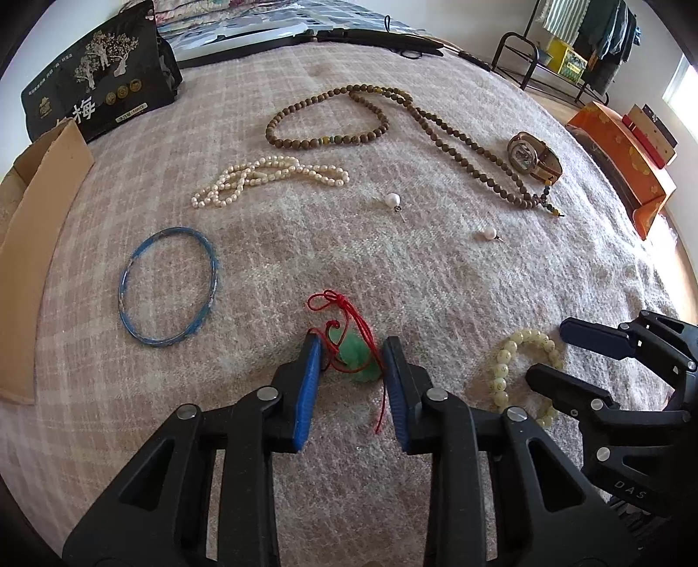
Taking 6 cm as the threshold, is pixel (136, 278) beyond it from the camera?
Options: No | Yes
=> Yes
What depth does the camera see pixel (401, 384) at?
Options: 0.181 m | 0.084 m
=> 0.084 m
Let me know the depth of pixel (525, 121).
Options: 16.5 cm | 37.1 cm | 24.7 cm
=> 24.7 cm
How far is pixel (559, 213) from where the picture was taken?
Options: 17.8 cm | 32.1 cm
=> 17.8 cm
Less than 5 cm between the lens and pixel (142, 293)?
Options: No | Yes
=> No
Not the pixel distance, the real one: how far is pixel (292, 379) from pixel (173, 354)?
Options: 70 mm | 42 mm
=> 70 mm
